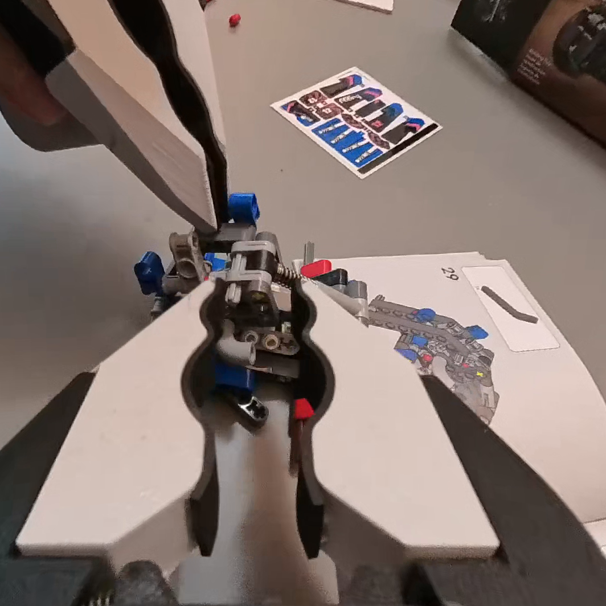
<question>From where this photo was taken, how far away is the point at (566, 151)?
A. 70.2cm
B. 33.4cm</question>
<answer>B.</answer>
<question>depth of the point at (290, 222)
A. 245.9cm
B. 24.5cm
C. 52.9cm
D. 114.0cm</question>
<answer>B.</answer>
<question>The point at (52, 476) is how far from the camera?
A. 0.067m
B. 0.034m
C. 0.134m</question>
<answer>A.</answer>
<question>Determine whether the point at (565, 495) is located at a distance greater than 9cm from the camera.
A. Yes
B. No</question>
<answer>A.</answer>
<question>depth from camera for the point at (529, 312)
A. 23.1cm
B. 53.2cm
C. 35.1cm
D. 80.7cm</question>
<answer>A.</answer>
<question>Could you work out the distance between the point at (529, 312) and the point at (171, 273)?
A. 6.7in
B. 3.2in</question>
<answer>A.</answer>
